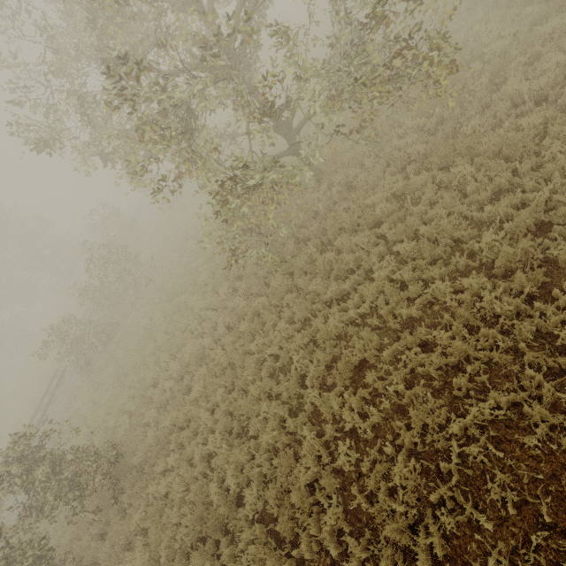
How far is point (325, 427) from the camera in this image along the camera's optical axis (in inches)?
246

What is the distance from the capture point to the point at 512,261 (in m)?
5.59

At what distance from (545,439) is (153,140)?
8691mm

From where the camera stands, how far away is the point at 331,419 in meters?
6.33

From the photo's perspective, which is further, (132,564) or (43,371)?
(43,371)

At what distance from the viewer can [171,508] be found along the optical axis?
782 centimetres

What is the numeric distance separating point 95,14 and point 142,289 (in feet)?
43.5

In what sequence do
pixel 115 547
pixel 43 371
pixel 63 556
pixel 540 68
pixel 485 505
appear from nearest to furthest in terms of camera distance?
pixel 485 505
pixel 540 68
pixel 115 547
pixel 63 556
pixel 43 371

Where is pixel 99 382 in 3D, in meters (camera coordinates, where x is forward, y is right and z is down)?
(14.44, -9.36, 5.08)

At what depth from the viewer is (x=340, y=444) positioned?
5543 millimetres

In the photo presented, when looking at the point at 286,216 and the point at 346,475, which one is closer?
the point at 346,475

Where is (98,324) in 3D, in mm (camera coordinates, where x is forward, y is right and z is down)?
(15695, -10226, 2281)

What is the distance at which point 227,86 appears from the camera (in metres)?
6.54

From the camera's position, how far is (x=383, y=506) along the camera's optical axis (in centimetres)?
466

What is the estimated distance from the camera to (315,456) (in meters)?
6.17

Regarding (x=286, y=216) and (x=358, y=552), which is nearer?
(x=358, y=552)

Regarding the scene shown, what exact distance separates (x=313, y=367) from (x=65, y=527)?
10717 millimetres

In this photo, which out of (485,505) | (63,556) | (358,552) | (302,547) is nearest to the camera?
(485,505)

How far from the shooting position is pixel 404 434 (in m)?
5.23

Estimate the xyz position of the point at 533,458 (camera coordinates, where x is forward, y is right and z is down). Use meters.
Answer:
(4.21, 3.73, 2.61)

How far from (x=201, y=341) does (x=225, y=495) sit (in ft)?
16.3

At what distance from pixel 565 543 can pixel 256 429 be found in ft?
18.0

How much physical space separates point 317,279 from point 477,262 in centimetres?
390
